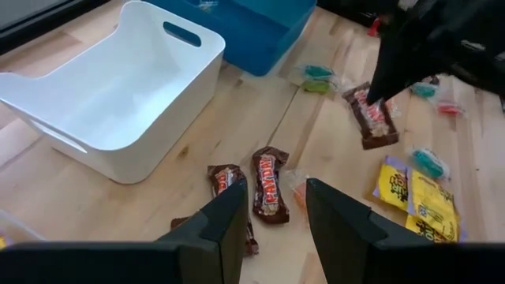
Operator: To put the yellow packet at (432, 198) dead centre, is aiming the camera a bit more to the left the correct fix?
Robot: No
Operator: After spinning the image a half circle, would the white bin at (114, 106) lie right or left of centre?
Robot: Right
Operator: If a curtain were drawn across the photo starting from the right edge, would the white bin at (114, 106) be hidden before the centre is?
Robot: No
